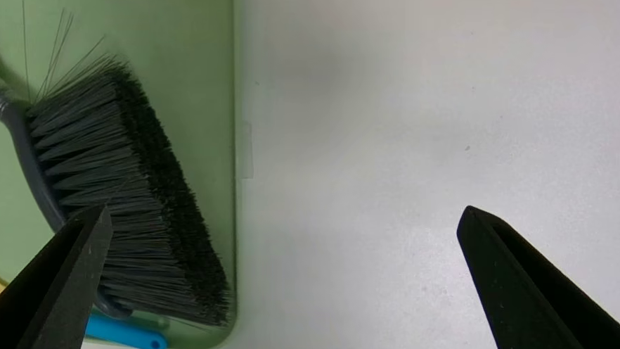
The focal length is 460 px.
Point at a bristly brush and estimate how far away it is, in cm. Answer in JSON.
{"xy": [97, 160], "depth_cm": 23.2}
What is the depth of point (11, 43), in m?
0.27
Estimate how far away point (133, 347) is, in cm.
31.4
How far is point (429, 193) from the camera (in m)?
0.25
